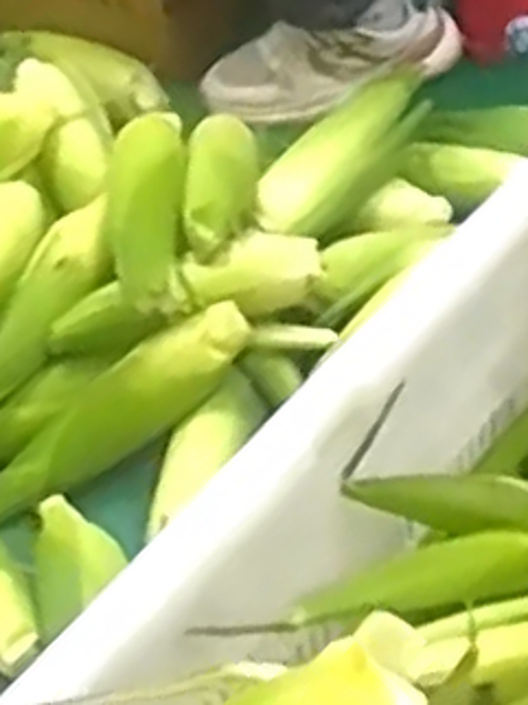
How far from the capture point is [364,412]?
2.017 feet

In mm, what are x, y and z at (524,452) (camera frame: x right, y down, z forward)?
(158, 60, 740)

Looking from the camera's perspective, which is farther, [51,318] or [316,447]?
[51,318]

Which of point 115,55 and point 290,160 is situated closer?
point 290,160

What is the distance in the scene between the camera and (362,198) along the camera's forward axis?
1.075 metres

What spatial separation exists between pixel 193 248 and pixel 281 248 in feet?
0.248

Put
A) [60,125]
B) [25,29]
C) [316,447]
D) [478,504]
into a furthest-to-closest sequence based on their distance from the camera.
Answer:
[25,29] > [60,125] > [478,504] > [316,447]

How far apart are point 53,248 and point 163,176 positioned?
0.113 m

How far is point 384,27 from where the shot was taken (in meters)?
1.216

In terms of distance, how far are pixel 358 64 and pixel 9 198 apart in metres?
0.403

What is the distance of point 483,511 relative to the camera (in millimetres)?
673

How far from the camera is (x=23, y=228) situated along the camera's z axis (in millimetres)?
1050

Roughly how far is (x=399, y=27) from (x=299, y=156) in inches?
9.89

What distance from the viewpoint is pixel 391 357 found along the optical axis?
2.029 ft

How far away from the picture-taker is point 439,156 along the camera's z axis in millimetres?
1110

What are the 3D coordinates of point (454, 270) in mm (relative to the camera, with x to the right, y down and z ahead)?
(102, -44, 649)

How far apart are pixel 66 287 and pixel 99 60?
33.4 centimetres

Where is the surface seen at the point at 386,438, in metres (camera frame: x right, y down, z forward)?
(0.065, 0.045, 0.649)

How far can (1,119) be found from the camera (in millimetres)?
1071

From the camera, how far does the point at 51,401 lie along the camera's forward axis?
1015 millimetres

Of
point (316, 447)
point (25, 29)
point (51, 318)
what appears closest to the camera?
point (316, 447)

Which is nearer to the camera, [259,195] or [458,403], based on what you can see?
[458,403]

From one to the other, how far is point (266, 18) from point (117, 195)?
341 mm
